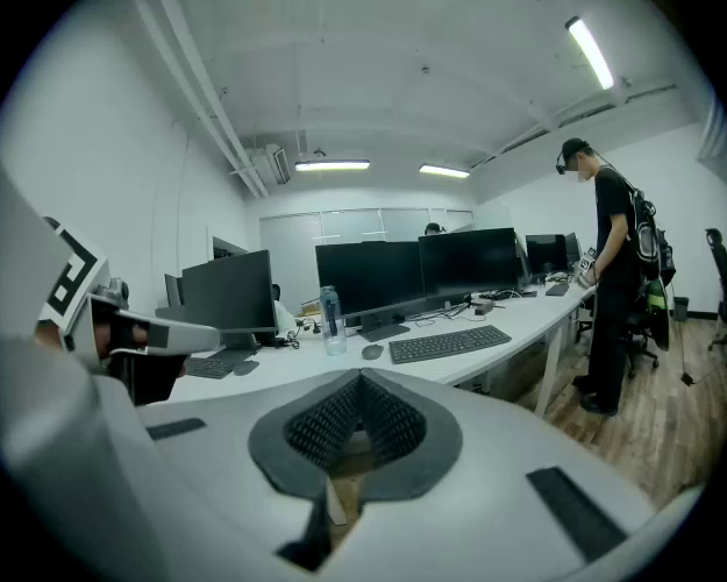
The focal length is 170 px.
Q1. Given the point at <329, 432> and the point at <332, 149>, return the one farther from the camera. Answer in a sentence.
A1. The point at <332, 149> lies farther out.

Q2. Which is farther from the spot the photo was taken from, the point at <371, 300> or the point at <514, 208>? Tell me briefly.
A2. The point at <514, 208>, I'd say.

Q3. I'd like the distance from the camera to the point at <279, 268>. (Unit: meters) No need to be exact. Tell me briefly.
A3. 3.0 m, roughly.

